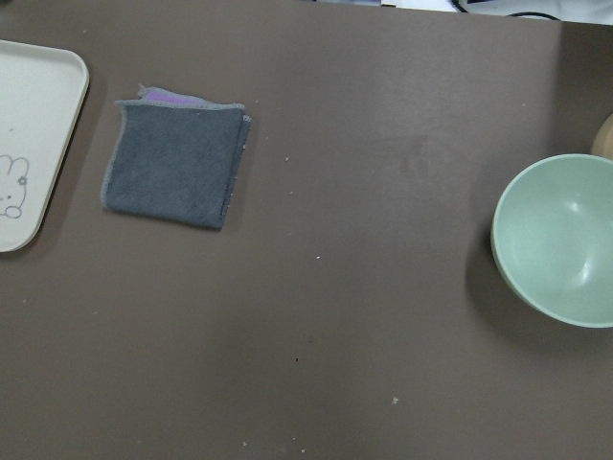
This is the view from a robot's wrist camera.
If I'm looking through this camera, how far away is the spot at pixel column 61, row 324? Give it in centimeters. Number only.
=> 41.8
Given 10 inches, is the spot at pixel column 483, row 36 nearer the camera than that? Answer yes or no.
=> no
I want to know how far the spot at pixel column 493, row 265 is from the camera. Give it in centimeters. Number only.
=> 39.1
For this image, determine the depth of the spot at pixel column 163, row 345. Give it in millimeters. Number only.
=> 404
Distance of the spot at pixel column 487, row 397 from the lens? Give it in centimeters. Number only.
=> 36.9
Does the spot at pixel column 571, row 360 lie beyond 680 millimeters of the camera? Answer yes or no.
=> no
